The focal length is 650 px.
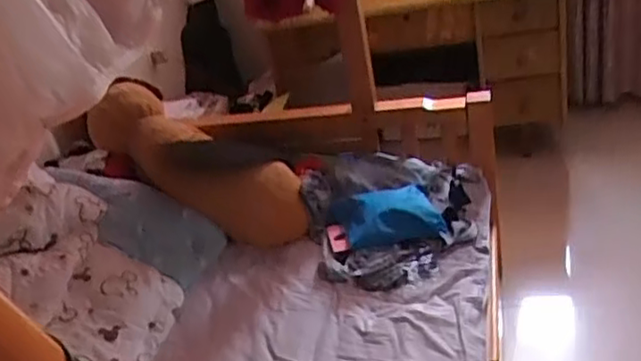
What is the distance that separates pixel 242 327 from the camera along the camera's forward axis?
5.304 feet

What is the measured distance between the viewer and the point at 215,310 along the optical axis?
1.709m

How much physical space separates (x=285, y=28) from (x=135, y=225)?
43.38 inches

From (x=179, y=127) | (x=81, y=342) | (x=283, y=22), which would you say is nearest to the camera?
(x=81, y=342)

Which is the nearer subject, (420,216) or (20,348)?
(20,348)

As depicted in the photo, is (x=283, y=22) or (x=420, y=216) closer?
(x=420, y=216)

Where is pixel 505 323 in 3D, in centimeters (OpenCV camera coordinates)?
(67.8, 52.1, 239.5)

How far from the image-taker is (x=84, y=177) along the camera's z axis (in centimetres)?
196.3

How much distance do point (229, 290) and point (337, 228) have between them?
1.135 ft

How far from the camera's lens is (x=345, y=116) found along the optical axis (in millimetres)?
2045

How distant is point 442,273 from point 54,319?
99.3 centimetres

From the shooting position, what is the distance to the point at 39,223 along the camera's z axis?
5.781ft

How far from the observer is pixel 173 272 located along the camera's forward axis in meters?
1.847

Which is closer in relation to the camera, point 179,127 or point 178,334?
point 178,334

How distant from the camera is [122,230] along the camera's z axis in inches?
72.78

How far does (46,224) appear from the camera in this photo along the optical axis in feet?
5.809

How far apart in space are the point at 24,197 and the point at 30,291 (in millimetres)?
260

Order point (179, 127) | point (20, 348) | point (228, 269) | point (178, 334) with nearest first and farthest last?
point (20, 348) → point (178, 334) → point (228, 269) → point (179, 127)

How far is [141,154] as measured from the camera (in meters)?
2.159

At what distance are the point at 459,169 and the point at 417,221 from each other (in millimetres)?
313

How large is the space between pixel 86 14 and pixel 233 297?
123.9cm

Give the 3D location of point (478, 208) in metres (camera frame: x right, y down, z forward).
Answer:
(0.464, 0.082, 1.918)

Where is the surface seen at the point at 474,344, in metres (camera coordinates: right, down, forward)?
(0.353, 0.376, 1.502)
